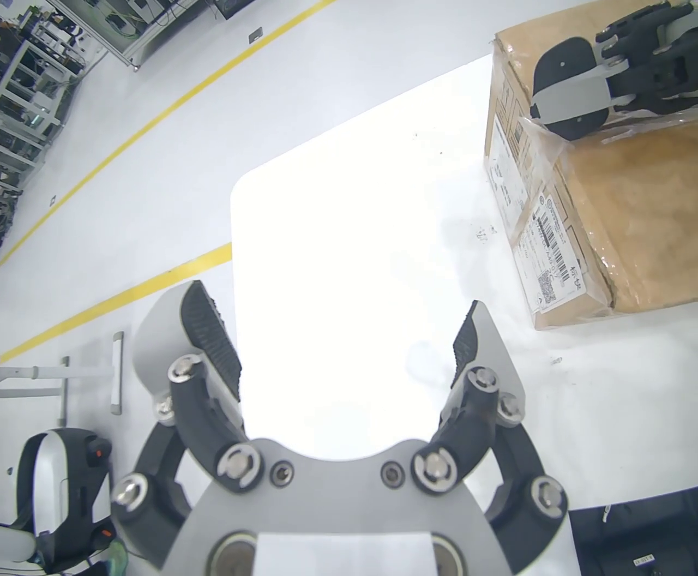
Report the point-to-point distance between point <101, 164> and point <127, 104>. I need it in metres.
My estimate is 0.63m.
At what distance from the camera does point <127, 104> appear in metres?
About 2.24m.
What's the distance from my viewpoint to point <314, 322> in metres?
It's 0.40m away.
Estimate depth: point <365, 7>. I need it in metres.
It's 1.37m away.
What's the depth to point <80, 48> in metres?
Close to 3.28m.
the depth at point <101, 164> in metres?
Around 2.16m.
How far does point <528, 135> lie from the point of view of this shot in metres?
Roughly 0.19m.
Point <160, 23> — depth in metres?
Maybe 2.06m.
